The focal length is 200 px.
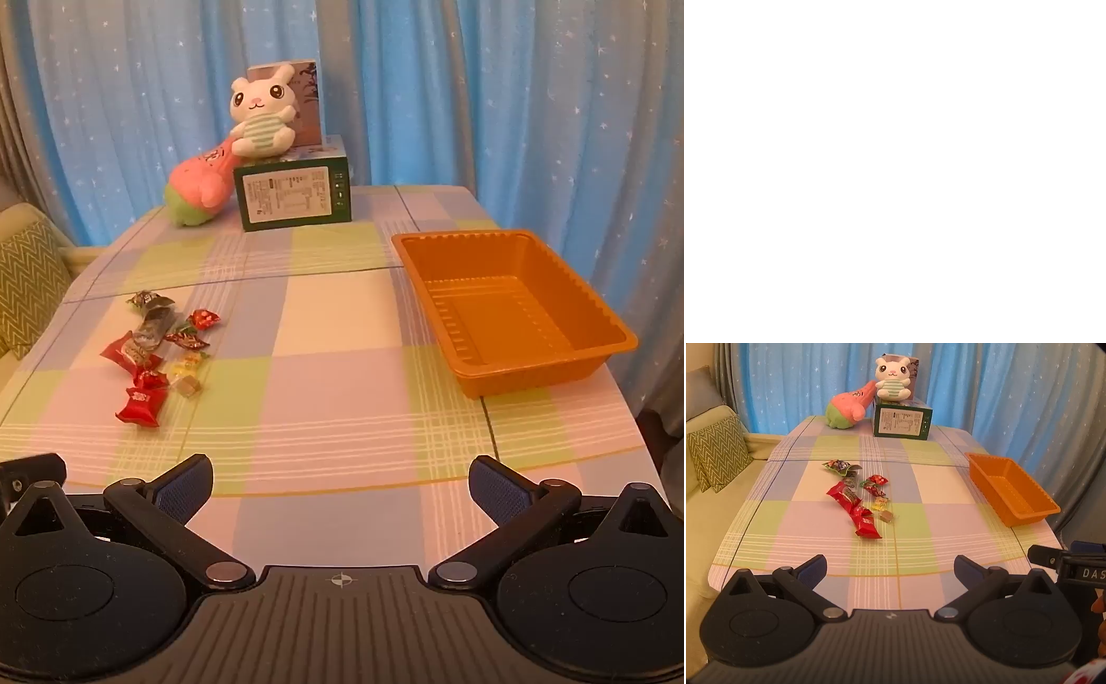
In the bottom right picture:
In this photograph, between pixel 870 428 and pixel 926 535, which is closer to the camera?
pixel 926 535

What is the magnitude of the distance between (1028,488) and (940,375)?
27.57 inches

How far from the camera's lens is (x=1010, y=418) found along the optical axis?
0.821 metres

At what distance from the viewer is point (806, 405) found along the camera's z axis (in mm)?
997

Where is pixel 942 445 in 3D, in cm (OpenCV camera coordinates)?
(19.4, -24.3, 69.7)

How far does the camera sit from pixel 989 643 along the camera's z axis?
0.134 feet

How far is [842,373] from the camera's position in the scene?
2.726ft

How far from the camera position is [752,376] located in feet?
2.748

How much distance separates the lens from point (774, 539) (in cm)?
31.6

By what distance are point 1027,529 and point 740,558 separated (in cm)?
64.3

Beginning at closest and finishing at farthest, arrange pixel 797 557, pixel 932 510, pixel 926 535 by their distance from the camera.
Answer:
pixel 797 557, pixel 926 535, pixel 932 510

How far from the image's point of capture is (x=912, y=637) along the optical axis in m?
0.049

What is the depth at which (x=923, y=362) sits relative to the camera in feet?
2.294

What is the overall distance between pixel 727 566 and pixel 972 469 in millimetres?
628

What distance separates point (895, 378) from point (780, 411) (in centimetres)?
91.6

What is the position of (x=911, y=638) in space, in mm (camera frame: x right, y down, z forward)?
(6, 38, 48)

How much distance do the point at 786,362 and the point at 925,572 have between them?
1.294 m

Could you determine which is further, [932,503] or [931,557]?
[932,503]

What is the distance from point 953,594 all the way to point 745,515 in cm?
44.0

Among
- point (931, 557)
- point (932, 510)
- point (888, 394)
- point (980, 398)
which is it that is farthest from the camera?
point (980, 398)

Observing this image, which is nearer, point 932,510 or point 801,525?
point 801,525

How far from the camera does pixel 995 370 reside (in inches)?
27.20

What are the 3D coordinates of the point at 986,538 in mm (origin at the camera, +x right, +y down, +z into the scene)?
(205, 63, 382)
